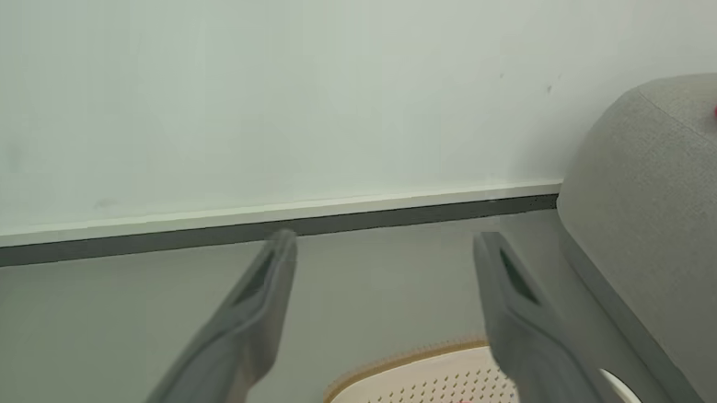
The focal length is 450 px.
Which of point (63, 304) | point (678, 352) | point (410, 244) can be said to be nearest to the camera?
point (678, 352)

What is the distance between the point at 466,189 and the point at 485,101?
0.533 feet

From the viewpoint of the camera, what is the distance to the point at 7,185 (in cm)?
60.4

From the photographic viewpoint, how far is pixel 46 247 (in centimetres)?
66.7

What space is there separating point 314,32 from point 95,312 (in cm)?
48.3

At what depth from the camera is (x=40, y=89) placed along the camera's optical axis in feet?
1.797

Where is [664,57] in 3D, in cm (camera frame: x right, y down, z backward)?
(50.3, -23.8, -70.7)

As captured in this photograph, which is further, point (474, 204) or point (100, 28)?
point (474, 204)

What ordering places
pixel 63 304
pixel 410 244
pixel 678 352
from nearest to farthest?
pixel 678 352 < pixel 63 304 < pixel 410 244

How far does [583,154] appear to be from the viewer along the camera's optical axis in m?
0.614

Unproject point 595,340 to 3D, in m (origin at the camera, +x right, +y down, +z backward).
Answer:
(0.344, 0.202, -0.611)

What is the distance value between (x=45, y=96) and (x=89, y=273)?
26.6 centimetres

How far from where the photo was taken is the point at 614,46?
2.222 ft

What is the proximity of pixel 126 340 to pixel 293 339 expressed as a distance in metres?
0.219

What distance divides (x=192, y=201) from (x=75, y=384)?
11.10 inches

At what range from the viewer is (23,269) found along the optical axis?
0.668m

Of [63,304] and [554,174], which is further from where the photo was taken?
[554,174]

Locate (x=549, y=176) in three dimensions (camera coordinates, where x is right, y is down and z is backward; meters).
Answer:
(0.356, -0.047, -0.806)

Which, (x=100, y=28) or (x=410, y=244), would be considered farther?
(x=410, y=244)

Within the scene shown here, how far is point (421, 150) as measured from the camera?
715 millimetres

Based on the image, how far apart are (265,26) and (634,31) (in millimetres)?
550

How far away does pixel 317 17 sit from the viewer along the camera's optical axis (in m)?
0.568

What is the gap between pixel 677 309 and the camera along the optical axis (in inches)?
18.52
